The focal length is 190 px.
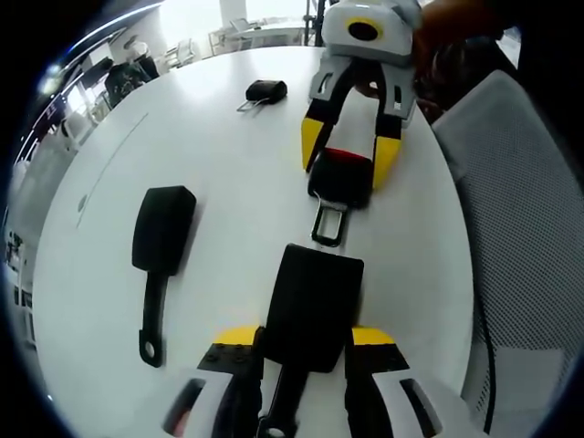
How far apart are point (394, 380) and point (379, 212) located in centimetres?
13.4

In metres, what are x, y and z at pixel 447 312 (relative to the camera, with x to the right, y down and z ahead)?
(0.126, 0.069, 0.119)

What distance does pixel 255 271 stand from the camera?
0.139 meters

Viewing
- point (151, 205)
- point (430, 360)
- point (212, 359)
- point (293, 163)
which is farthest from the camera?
point (293, 163)

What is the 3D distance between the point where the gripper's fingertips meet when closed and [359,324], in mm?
40

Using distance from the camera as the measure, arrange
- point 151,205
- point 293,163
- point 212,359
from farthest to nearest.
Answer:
1. point 293,163
2. point 151,205
3. point 212,359

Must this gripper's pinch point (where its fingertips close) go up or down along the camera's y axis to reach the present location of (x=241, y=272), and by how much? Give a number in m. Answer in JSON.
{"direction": "up", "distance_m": 0.028}

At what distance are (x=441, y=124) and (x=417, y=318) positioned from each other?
0.272m

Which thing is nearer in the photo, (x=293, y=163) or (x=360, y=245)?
(x=360, y=245)

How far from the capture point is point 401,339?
11.5cm

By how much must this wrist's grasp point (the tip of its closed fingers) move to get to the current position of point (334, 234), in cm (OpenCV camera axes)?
(2.3, -5.7, 3.3)

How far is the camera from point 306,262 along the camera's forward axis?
4.23 inches

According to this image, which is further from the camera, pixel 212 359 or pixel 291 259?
pixel 291 259

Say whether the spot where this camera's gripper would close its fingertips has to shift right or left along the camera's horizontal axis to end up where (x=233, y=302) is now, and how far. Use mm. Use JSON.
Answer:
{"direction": "left", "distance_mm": 53}

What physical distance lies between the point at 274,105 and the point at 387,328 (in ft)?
0.935

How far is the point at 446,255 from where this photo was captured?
0.456ft

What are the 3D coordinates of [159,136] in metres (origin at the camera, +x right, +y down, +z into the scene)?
(-0.226, -0.152, 0.218)

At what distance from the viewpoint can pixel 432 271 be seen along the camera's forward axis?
5.29 inches

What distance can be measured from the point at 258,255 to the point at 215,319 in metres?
0.060

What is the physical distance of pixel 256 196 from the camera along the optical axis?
0.164 m

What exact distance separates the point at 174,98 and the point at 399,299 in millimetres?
517

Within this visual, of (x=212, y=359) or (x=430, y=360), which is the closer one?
(x=212, y=359)

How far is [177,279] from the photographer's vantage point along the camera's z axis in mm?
135

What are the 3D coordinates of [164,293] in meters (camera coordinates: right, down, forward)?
(-0.117, 0.053, 0.130)

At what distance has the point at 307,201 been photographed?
0.161 metres

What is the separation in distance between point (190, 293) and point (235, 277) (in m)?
0.043

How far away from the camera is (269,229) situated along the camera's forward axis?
15.1 cm
